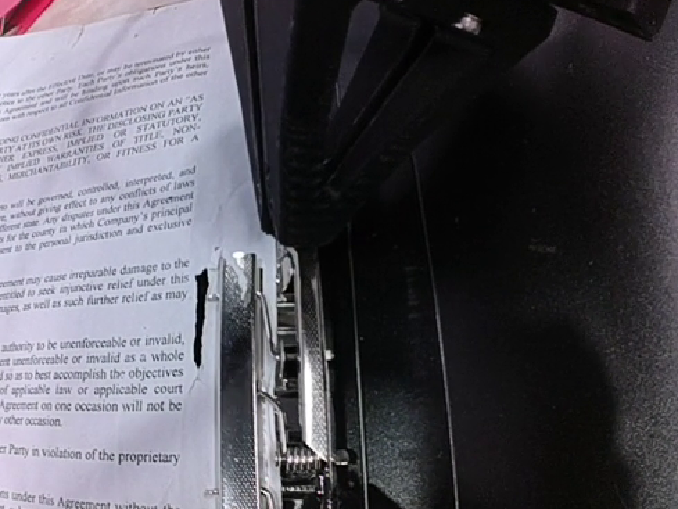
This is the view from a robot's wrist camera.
sensor-to-spot at pixel (609,183) distance: 119mm
the spot at pixel (67,391) distance from viewpoint: 114mm
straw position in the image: Not in view
metal clip position in the image: (273,394)
